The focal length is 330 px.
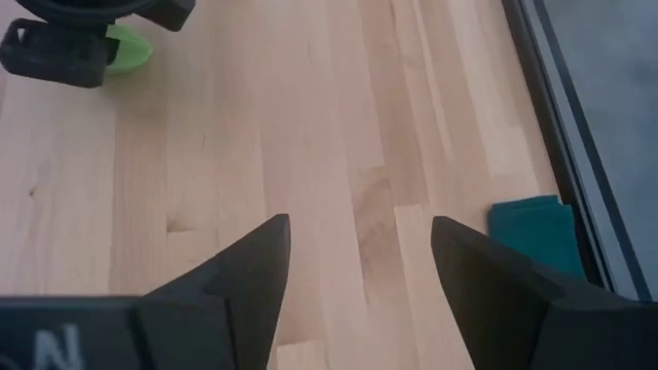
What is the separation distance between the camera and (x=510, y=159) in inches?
17.19

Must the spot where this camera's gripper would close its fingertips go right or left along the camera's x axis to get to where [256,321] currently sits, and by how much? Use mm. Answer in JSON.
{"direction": "left", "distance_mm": 28}

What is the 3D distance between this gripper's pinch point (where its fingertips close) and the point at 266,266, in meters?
0.034

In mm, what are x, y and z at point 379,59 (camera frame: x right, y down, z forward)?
(66, -162, 433)

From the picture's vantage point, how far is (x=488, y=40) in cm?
48.9

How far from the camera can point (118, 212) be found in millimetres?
309

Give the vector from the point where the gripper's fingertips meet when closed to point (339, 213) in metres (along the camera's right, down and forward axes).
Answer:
(0.001, 0.012, 0.253)

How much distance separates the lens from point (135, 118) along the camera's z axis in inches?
13.25

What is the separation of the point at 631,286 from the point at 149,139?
1.936ft

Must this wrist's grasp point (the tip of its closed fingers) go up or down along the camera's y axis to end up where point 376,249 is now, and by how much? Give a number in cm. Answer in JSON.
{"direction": "down", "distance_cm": 5.1}

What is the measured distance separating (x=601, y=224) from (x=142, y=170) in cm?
54.2

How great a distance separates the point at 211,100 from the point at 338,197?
0.570ft

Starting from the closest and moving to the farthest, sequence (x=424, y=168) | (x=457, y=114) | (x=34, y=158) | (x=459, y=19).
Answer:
(x=34, y=158) < (x=424, y=168) < (x=457, y=114) < (x=459, y=19)

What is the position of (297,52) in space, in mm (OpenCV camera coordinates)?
(-38, -159, 405)

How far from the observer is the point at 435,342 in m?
0.348

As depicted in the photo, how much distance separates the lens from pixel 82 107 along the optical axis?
32.7 centimetres

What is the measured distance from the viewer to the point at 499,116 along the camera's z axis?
0.453m

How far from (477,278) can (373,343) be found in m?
0.290

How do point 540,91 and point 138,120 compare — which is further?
point 540,91

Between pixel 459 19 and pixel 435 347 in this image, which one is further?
pixel 459 19

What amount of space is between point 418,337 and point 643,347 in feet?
1.114

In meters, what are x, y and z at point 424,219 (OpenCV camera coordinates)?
(0.109, 0.040, 0.384)

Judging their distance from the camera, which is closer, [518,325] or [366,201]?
[518,325]

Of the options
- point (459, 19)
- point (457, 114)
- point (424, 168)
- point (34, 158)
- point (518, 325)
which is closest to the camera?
point (518, 325)

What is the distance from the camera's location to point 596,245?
1.337 feet

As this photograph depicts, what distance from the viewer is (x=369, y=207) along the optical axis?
0.372 meters

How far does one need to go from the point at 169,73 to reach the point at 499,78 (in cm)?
42.9
